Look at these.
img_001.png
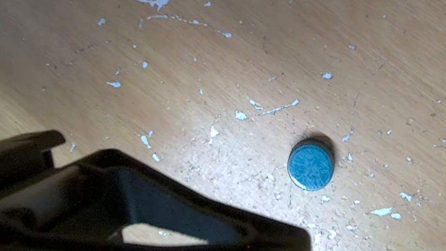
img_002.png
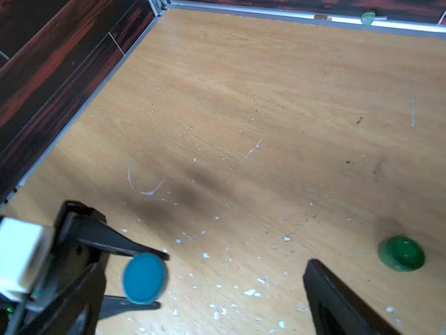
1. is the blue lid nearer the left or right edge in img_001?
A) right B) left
A)
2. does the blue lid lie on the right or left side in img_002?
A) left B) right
A)
